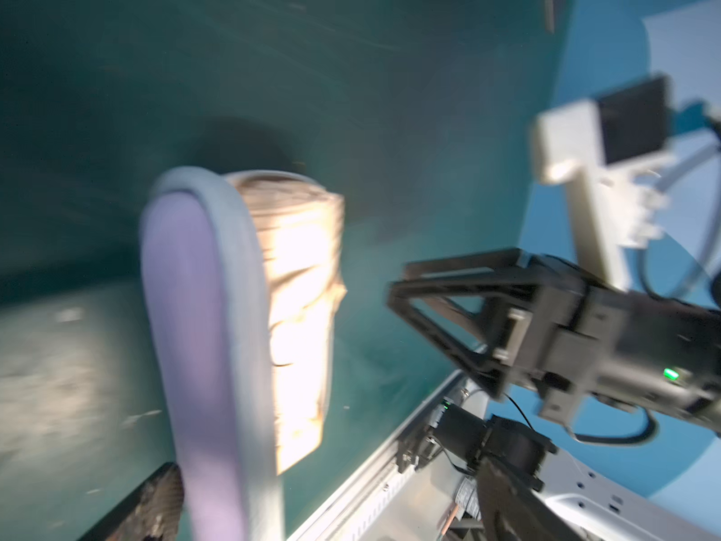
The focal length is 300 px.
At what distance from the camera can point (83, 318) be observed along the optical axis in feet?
0.372

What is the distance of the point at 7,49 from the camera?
85 mm

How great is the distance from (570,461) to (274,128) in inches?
18.87

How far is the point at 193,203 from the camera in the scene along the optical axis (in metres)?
0.078

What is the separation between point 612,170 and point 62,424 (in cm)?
26.7

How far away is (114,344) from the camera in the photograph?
0.407 feet

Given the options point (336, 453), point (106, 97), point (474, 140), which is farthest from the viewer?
point (474, 140)

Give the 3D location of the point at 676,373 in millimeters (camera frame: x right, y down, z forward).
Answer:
(151, 47, 159)

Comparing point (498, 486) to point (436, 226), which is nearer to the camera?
point (498, 486)

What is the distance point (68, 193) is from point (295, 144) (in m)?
0.106

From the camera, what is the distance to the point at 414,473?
47.8cm

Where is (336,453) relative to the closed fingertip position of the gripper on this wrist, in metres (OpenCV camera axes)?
(-0.016, 0.118, 0.204)

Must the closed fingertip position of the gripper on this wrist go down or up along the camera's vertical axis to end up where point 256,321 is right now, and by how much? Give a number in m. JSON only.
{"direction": "up", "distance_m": 0.042}

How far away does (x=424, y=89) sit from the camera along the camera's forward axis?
249 millimetres

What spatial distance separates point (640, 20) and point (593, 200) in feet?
1.604

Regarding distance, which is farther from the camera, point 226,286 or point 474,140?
point 474,140

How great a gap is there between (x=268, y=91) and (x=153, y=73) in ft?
0.172

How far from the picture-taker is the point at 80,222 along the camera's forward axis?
4.20 inches

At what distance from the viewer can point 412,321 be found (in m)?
0.182

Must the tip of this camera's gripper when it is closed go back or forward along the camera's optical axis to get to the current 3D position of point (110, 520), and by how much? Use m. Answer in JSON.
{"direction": "back", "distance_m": 0.032}

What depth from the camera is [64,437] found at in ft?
0.383

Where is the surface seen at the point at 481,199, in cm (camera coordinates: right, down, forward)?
(14.7, -8.0, 39.7)

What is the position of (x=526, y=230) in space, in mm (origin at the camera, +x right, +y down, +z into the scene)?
(291, -64, 577)

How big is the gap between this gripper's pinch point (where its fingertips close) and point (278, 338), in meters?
0.065

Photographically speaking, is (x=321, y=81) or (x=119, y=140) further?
(x=321, y=81)

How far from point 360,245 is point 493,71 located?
231mm

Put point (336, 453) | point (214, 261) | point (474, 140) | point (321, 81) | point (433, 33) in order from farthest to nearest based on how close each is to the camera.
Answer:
point (474, 140) > point (336, 453) > point (433, 33) > point (321, 81) > point (214, 261)
